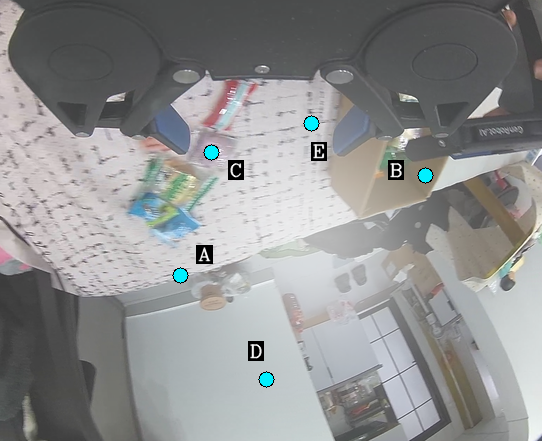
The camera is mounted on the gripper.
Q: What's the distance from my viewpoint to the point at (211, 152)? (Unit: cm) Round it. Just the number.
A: 28
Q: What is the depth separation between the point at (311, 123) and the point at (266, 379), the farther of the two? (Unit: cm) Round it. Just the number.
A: 78
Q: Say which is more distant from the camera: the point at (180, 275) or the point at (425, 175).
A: point at (180, 275)
